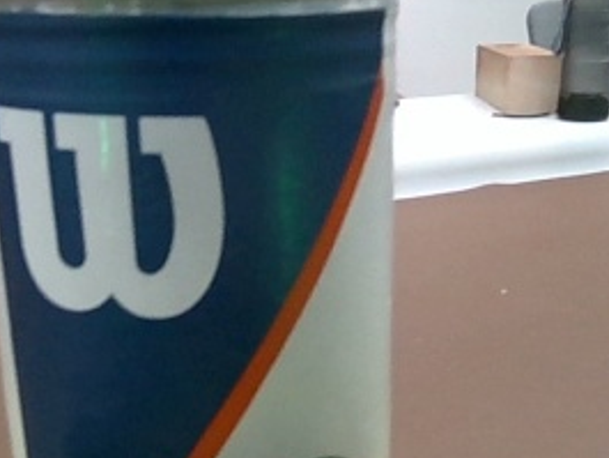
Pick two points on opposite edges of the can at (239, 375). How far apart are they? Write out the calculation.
Real span ≈ 6.6 cm
Endpoints: (5, 375), (389, 375)
Span in pixels = 389 - 5 = 384 px
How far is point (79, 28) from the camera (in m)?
0.12
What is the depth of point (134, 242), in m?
0.13
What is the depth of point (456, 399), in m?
0.45
